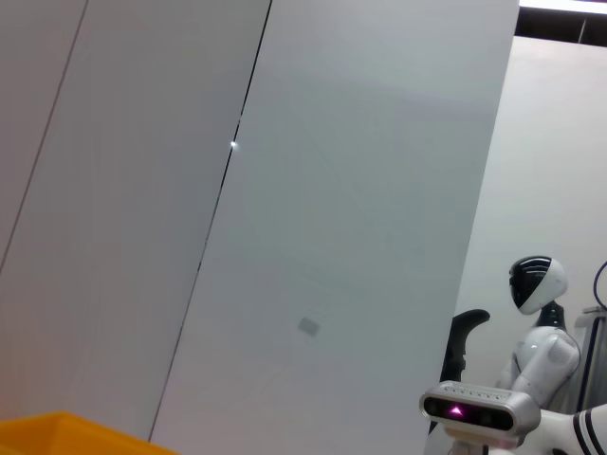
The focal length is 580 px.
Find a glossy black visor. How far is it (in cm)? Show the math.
Position in the image: (529, 280)
Opposite edges: (511, 293), (540, 256)
Apparent size = √((540 - 511)² + (293 - 256)²) = 47 px
Actual size ≈ 16.7 cm
Depth = focal length × actual size / apparent size = 580 × 16.7 / 47 = 206.1 cm
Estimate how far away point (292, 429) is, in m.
0.862
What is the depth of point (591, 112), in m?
2.672
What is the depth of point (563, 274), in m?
2.026
